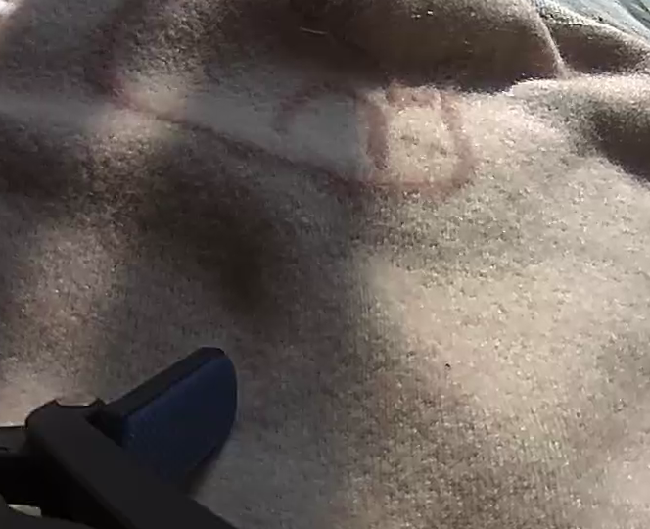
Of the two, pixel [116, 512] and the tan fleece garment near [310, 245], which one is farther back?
The tan fleece garment near [310, 245].

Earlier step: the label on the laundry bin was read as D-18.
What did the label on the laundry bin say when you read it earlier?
The laundry bin's label said D-18.

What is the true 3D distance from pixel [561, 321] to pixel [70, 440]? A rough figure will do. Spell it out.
One hundred fifty-four millimetres.

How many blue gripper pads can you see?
I can see one blue gripper pad.

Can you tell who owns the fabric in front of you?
No, I can't tell from the photo who owns it.

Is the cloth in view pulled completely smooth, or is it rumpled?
It is rumpled, with folds towards the top of the view.

